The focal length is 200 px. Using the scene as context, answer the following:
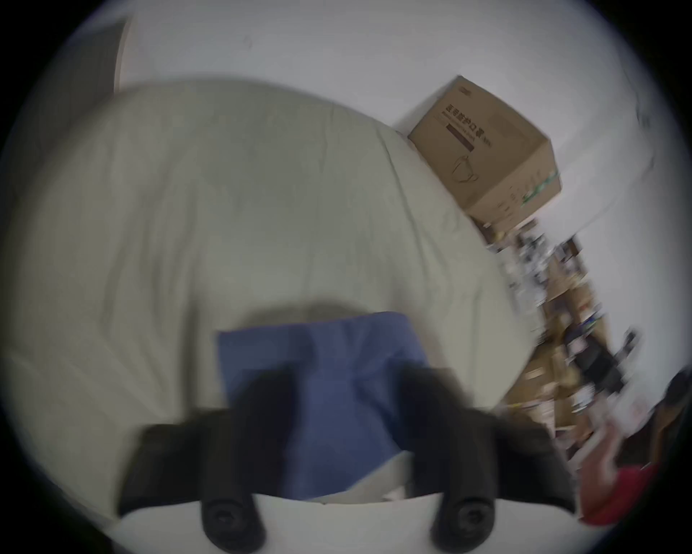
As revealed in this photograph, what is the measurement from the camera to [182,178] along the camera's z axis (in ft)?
0.72

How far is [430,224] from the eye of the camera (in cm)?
47.4

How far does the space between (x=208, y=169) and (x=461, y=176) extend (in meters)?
0.90

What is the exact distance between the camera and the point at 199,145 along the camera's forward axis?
25.8 centimetres

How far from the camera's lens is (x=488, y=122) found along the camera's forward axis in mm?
557

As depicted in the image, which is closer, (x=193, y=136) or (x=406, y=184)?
(x=193, y=136)

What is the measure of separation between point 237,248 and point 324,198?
0.17 m

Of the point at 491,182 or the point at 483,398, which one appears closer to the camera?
the point at 483,398

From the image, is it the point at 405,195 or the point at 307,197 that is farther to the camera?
the point at 405,195

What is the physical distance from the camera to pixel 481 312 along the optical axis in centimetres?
40.9

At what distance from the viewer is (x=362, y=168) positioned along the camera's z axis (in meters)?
0.45

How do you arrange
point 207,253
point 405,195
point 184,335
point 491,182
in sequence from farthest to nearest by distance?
point 491,182, point 405,195, point 207,253, point 184,335

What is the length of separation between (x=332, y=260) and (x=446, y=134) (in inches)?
37.88

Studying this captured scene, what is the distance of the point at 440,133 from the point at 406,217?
76.5 centimetres

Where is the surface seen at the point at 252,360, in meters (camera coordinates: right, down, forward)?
(-0.063, 0.056, 0.122)

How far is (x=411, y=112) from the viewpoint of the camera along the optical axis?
80.9cm

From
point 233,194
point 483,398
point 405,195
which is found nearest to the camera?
point 233,194

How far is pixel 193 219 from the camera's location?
0.21m

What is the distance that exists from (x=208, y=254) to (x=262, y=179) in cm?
15.8

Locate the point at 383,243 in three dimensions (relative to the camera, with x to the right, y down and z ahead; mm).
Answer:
(63, -58, 345)

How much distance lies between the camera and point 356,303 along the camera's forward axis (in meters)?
0.26

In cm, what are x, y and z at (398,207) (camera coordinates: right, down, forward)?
(11.5, -15.8, 43.1)
